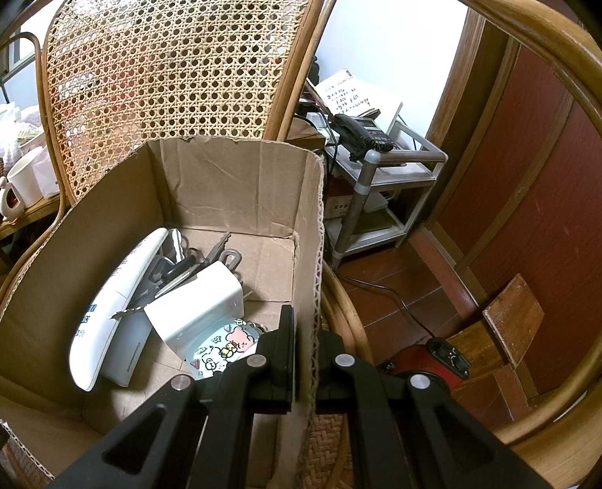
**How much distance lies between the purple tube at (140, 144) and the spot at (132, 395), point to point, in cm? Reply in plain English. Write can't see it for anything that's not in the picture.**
can't see it

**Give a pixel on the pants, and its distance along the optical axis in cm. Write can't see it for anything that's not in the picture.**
can't see it

**So how far away from us is the cardboard box at (237, 185) in this picture, in cm? Reply in plain English. Write can't see it for anything that's not in the picture.**
I'd say 21.2cm.

**Please give distance of the black telephone at (358, 130) from the spot at (456, 378). Report lengths in cm. Reply in plain English. Write can't see it for anything that's not in the picture.**
Estimated: 64.8cm.

**whats closer to the camera the spot at (184, 170) or the spot at (156, 354)
Reply in plain English.**
The spot at (156, 354) is in front.

